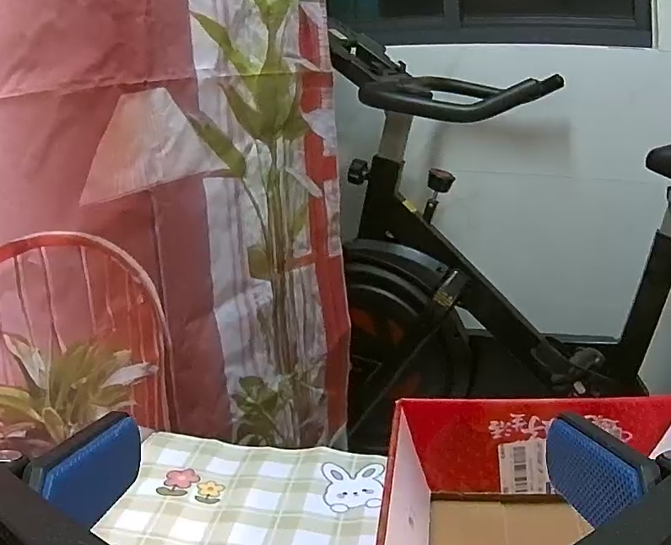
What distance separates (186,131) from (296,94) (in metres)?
0.293

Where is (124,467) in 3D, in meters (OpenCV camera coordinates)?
(-0.048, 0.044, 0.132)

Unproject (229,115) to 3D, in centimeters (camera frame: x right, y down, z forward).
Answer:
(-15.3, -22.6, 88.1)

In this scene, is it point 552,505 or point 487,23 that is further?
point 487,23

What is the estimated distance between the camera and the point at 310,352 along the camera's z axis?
1.155 m

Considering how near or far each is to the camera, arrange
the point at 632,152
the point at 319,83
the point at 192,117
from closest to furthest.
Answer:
the point at 192,117, the point at 319,83, the point at 632,152

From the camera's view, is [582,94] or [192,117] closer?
[192,117]

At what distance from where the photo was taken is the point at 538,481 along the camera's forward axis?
612mm

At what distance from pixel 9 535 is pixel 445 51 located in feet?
4.911

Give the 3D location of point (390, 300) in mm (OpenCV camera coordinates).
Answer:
(115, 59, 1326)

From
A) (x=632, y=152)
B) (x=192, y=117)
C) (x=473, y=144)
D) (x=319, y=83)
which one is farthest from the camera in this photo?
(x=473, y=144)

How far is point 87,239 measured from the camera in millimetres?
663

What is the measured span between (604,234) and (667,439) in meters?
0.899

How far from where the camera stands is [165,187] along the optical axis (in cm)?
77.3

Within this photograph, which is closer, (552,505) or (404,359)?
(552,505)

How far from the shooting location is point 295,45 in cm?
100.9

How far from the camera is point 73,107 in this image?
2.034 feet

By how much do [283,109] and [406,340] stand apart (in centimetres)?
57.2

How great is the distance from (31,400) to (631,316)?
1.046 meters

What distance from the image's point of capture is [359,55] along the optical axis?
4.042 feet

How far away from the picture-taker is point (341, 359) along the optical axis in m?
1.272

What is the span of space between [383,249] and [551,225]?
16.92 inches

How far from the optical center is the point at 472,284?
127.0 cm
